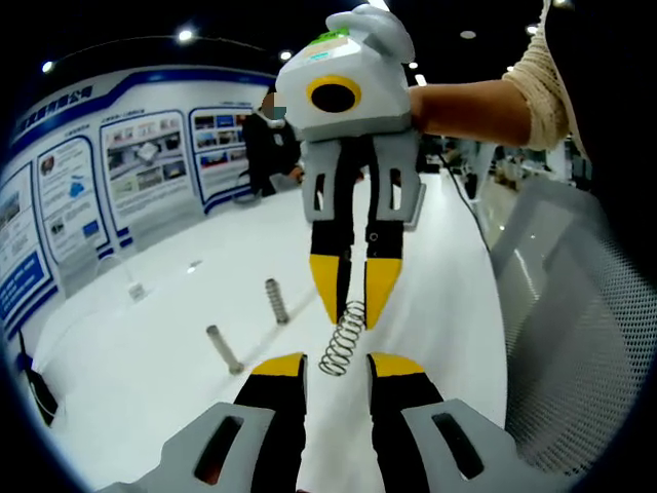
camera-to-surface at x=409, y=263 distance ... 0.34 m
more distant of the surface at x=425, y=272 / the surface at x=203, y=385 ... The surface at x=425, y=272
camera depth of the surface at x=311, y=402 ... 0.15 m
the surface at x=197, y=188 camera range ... 1.89 m
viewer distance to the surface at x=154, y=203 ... 1.50 m
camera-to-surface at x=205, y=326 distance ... 0.25 m
